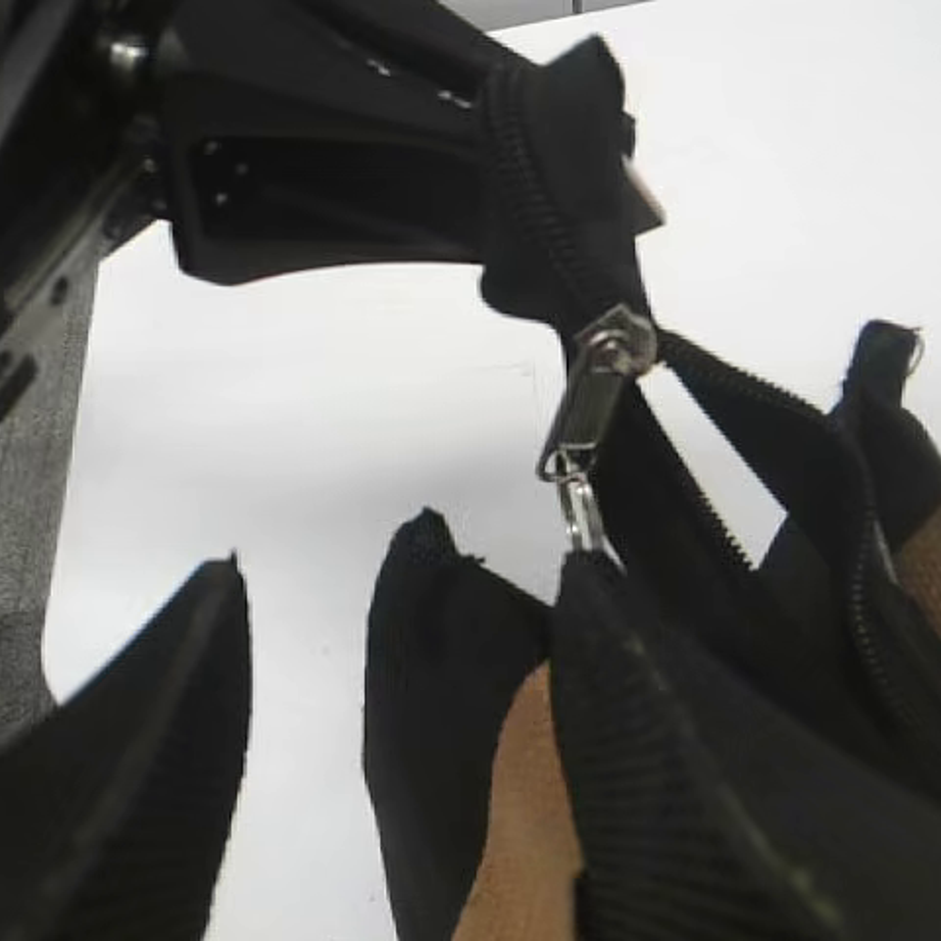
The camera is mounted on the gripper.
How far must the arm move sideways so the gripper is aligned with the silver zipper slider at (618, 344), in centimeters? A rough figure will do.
Right: 3 cm
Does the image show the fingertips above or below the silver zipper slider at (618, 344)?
Below
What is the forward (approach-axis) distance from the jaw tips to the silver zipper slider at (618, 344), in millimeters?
11 mm
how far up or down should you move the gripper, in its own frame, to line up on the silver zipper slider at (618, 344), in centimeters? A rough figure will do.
Up: 4 cm
